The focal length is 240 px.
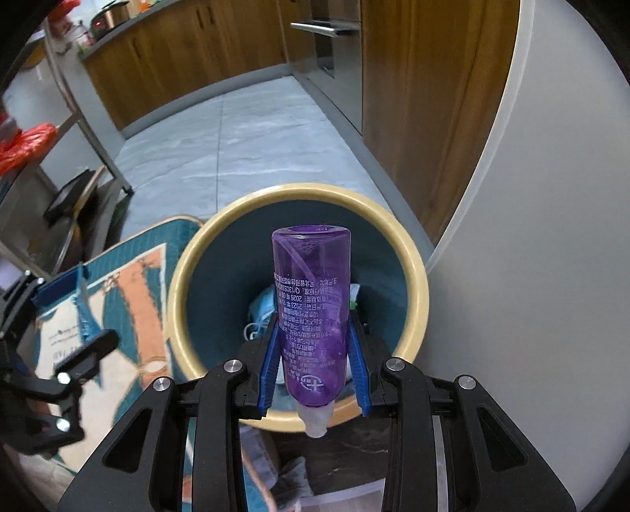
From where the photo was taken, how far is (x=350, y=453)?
327 mm

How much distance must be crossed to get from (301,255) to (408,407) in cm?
6.2

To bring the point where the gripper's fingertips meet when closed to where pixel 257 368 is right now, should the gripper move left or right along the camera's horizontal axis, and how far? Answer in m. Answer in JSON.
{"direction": "left", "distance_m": 0.022}

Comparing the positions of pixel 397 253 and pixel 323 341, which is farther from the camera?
pixel 397 253

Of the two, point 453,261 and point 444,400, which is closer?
point 444,400

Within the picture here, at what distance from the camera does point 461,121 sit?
0.750 ft

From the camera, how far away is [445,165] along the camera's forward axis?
0.301 metres

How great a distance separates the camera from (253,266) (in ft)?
1.119

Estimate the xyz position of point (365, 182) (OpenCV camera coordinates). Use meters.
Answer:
(0.139, -0.214, 0.640)

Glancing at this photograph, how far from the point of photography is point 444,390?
0.220ft

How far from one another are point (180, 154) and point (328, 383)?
1.083 metres

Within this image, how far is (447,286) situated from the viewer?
8.19 inches

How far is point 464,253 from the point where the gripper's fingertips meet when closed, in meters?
0.133

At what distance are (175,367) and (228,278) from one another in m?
0.140

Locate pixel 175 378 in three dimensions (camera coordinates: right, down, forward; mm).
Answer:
(-149, 126, 204)

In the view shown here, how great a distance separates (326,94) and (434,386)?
913 mm

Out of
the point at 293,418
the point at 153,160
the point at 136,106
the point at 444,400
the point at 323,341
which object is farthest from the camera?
the point at 136,106

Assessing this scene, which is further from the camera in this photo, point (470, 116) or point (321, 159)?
point (321, 159)

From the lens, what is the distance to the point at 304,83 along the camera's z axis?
3.169ft

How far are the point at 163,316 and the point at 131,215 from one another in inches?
28.70

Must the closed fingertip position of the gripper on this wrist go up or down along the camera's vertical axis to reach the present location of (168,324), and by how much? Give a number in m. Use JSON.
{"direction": "down", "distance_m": 0.028}

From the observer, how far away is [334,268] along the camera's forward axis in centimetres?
8.9

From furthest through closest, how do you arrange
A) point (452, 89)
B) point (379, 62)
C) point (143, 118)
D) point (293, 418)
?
1. point (143, 118)
2. point (379, 62)
3. point (452, 89)
4. point (293, 418)

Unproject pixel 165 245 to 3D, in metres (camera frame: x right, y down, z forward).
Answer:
(-0.209, -0.021, 0.291)

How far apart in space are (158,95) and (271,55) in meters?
0.742

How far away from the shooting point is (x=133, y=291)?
26.5 centimetres

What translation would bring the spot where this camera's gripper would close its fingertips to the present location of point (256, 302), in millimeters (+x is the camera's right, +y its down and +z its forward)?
(-95, 30, 245)
